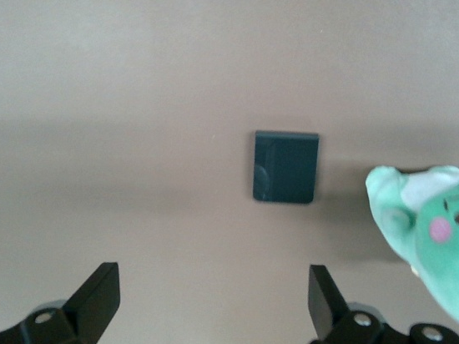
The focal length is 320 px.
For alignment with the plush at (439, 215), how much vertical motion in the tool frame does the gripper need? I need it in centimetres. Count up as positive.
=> 0.5
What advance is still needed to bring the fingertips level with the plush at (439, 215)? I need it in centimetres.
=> 7.6
